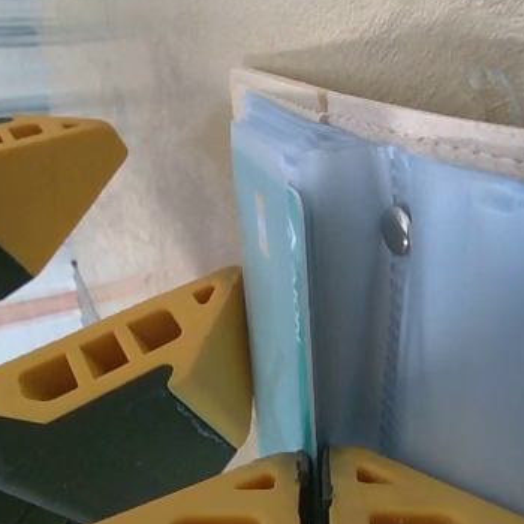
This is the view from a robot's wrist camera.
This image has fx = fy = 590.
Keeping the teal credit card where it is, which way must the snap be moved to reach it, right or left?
left

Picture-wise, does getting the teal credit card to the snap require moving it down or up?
up

